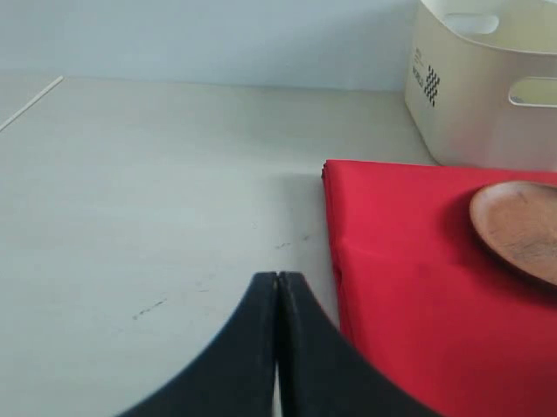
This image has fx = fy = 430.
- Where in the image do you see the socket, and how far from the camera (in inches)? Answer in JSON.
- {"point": null, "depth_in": null}
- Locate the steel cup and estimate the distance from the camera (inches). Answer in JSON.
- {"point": null, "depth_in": null}
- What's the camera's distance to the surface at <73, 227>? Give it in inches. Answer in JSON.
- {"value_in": 15.7}
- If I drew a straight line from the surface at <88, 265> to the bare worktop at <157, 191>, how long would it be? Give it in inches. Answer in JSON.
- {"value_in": 4.3}
